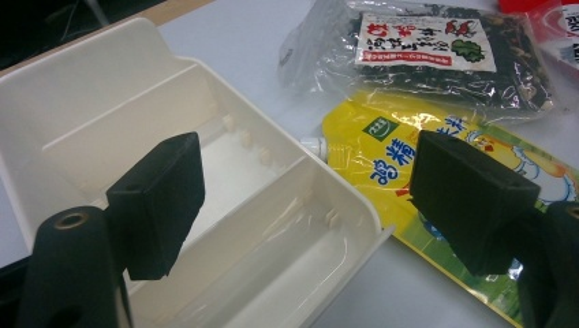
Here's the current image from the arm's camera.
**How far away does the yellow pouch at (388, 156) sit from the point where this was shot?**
About 23.1 cm.

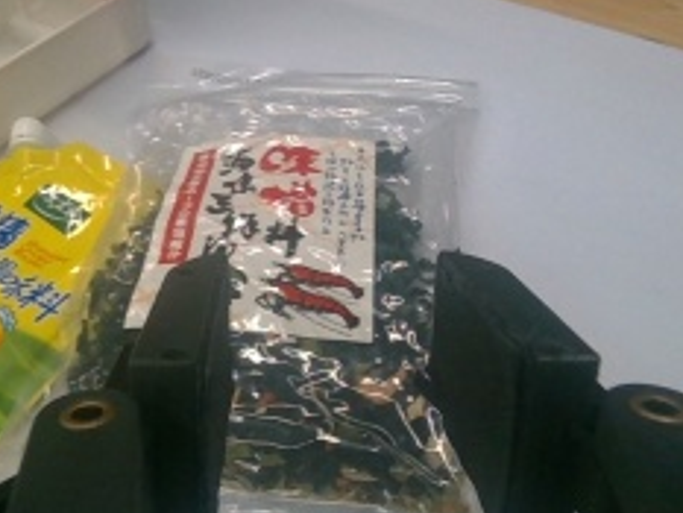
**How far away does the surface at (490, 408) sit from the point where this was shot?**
About 8.1 cm.

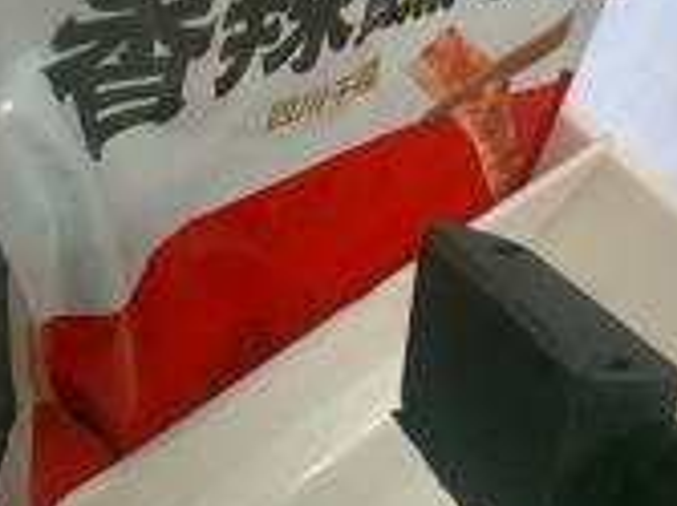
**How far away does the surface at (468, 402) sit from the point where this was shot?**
About 10.3 cm.

